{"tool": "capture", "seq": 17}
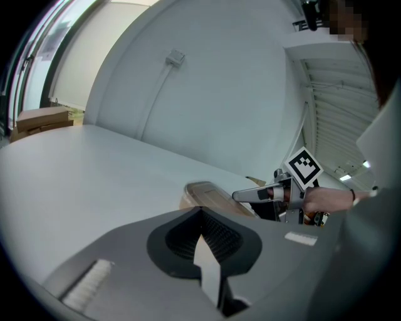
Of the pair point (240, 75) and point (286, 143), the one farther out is point (286, 143).
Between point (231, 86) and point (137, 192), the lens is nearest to point (137, 192).
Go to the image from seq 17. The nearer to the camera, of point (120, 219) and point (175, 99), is point (120, 219).
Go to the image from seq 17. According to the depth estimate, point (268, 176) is 49.9 in from the camera.
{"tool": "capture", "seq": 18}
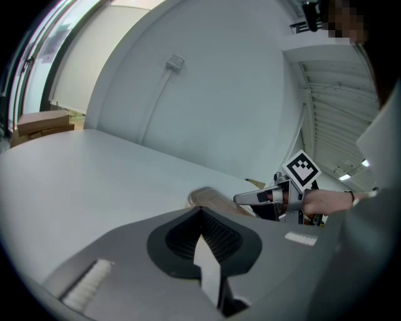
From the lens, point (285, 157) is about 51.8 in away.
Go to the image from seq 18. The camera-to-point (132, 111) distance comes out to 16.5 in.
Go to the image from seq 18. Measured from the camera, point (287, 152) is 50.9 in away.
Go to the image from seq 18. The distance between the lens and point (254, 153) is 35.8 in.
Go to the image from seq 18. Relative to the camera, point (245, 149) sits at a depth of 32.7 in.
